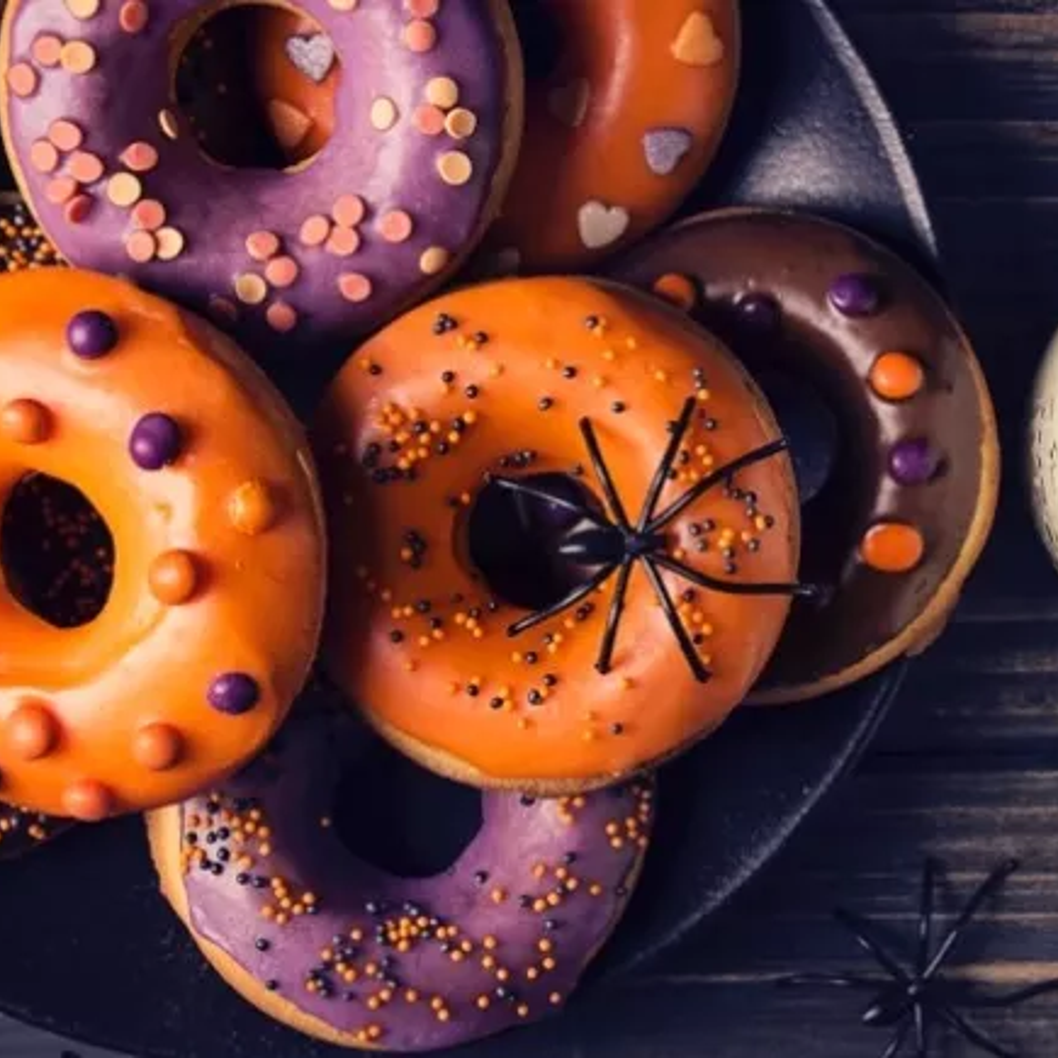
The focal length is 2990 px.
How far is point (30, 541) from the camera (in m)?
0.534
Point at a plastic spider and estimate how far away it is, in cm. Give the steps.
Location: (640, 541)
Endpoints: (509, 636), (784, 441)
Span in pixels = sqrt((784 - 509)^2 + (636 - 441)^2) = 337 px
Real span ≈ 5.8 cm
Depth = focal length * real span / span in pixels = 2990 * 5.8 / 337 = 51.5 cm
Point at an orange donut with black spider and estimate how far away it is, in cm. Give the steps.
Location: (553, 536)
Endpoints: (548, 278), (558, 786)
Span in pixels = sqrt((558 - 548)^2 + (786 - 278)^2) = 508 px
Real span ≈ 8.7 cm
Depth = focal length * real span / span in pixels = 2990 * 8.7 / 508 = 51.2 cm
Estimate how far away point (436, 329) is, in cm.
50.4
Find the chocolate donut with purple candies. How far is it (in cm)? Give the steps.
Location: (850, 424)
Endpoints: (772, 210), (923, 648)
Span in pixels = sqrt((923 - 772)^2 + (648 - 210)^2) = 463 px
Real span ≈ 8.3 cm
Depth = focal length * real span / span in pixels = 2990 * 8.3 / 463 = 53.6 cm
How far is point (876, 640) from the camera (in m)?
0.535
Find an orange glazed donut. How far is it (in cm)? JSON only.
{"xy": [152, 499], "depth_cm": 48.8}
